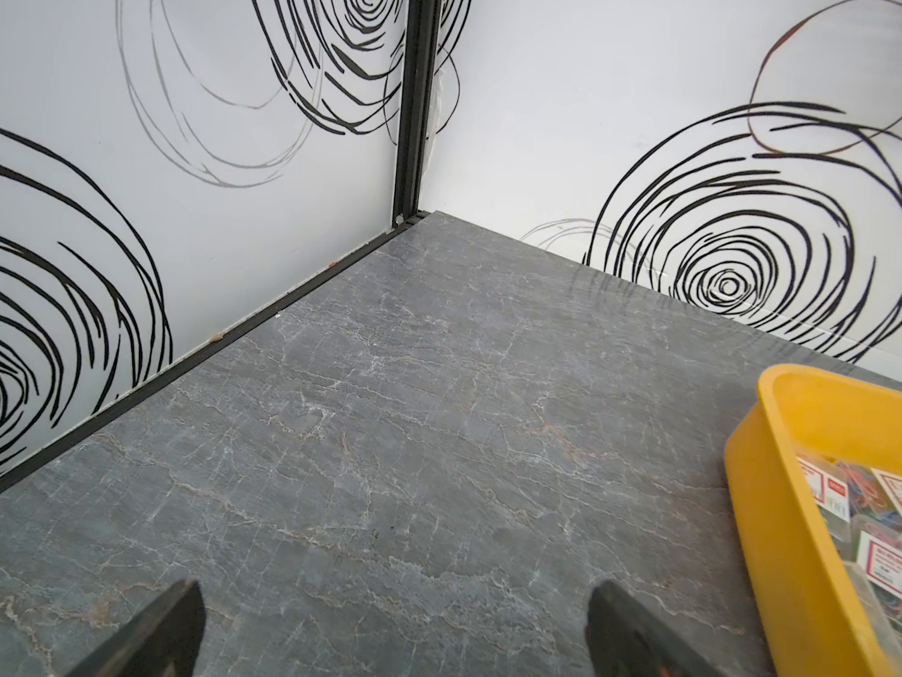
Q1. Give the depth of the box at 773,500 relative to the camera. Answer in millimeters. Use a full sentence.
A1. The depth of the box at 773,500 is 229 mm.

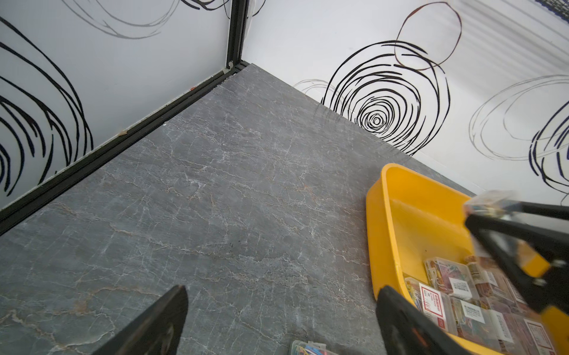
Q2. Give the depth of the yellow storage box at 410,221 relative to the camera. Answer in millimeters. Use a full sentence.
A2. The depth of the yellow storage box at 410,221 is 387 mm.

